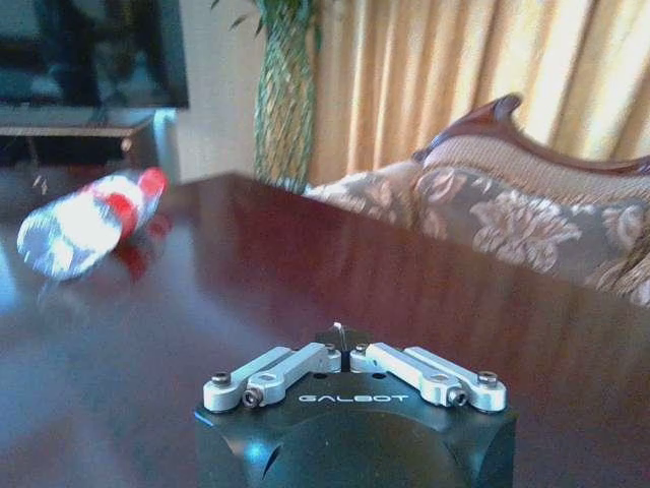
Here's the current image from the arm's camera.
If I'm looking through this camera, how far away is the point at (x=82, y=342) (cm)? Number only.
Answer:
29.2
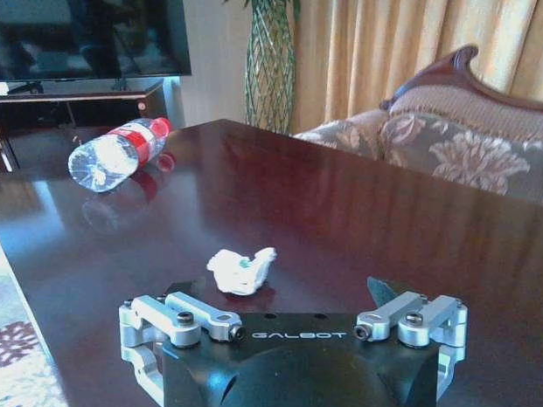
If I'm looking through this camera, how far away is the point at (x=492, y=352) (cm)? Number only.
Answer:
21.5
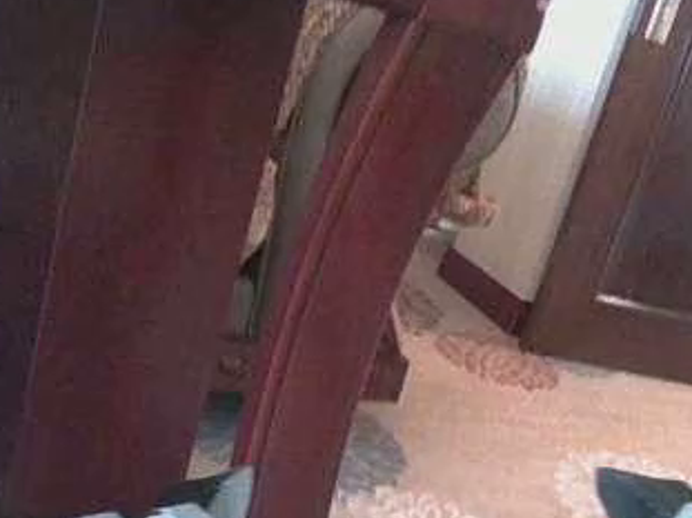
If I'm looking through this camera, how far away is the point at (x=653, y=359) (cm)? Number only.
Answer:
196.5
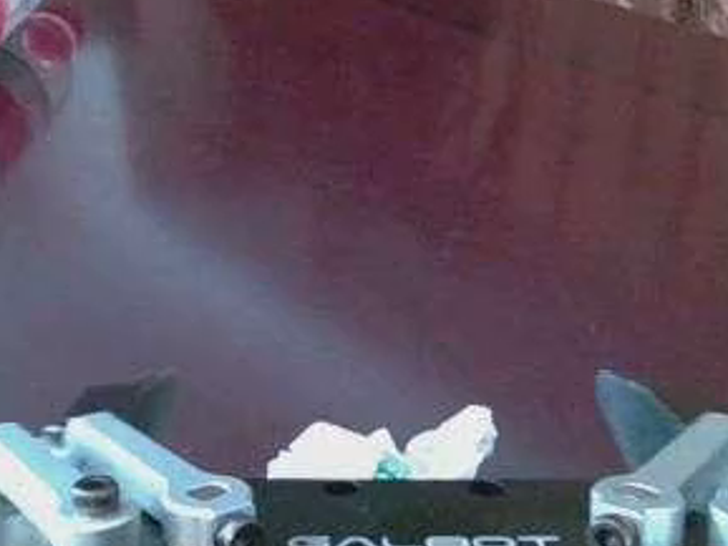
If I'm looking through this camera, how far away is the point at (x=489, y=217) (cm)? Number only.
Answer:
33.7
